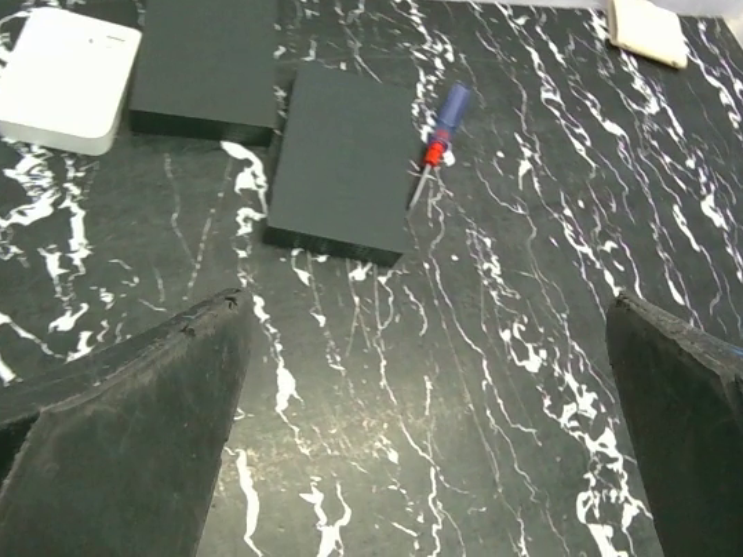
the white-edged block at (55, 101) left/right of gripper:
Left.
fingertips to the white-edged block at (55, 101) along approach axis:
241 millimetres.
